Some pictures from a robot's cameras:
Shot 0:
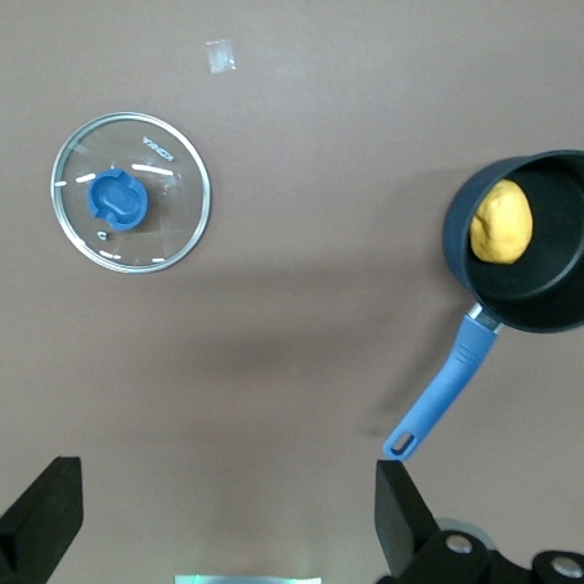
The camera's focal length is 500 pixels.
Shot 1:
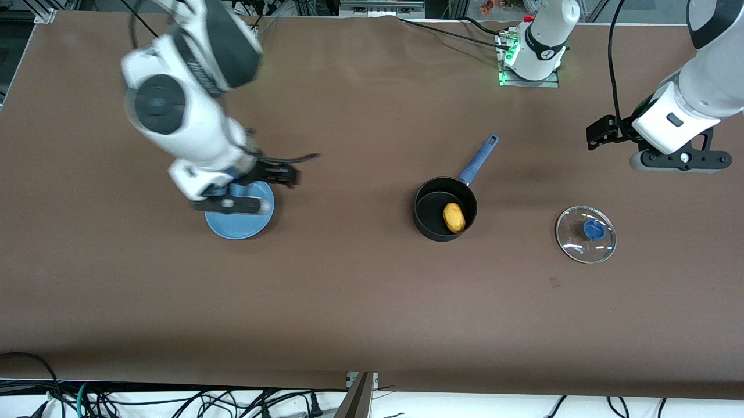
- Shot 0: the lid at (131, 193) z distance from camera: 49.1cm.
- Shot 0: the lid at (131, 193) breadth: 17.2cm.
